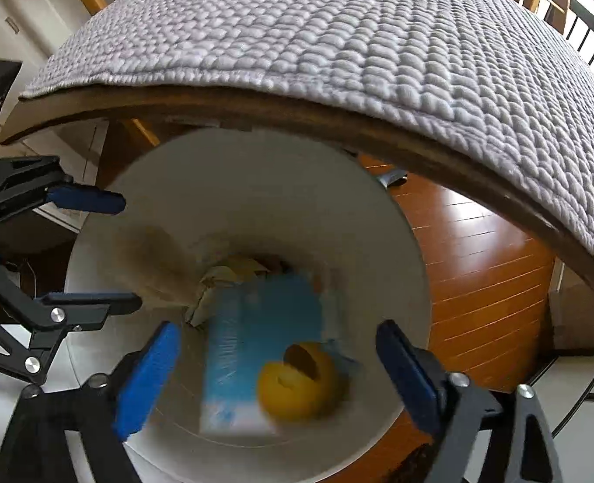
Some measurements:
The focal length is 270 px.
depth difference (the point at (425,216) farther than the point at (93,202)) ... 986 millimeters
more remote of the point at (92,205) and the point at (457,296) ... The point at (457,296)
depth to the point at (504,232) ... 1049 millimeters
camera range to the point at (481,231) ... 1062 millimeters
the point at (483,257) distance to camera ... 1021 millimeters
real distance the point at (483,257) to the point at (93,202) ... 1325 millimeters
